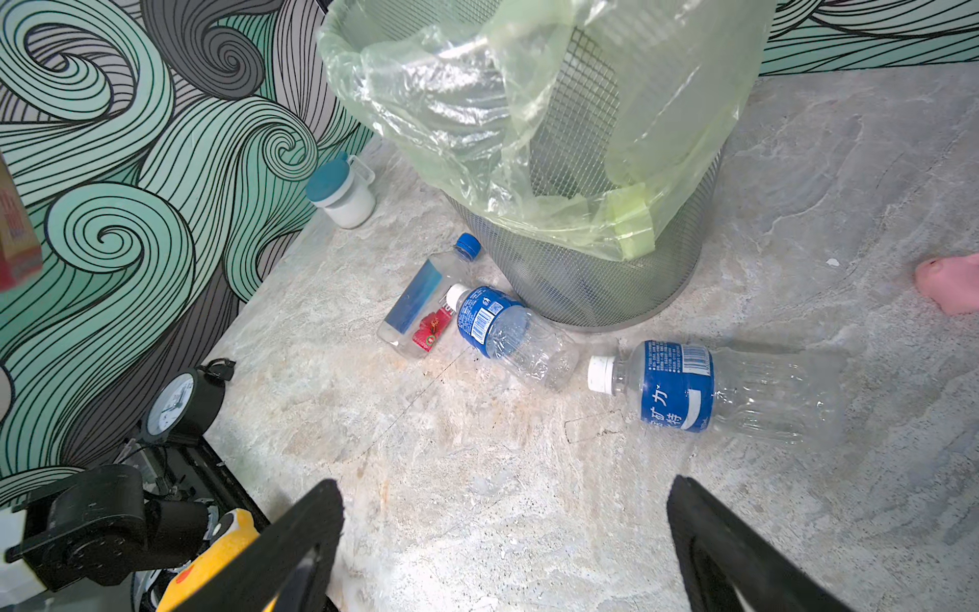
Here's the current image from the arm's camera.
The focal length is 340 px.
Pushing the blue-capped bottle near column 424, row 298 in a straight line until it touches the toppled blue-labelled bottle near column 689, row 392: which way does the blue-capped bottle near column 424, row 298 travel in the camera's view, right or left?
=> right
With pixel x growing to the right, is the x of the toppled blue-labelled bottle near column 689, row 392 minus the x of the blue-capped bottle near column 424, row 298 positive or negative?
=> positive
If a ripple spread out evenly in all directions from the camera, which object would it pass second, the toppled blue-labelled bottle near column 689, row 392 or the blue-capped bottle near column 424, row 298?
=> the blue-capped bottle
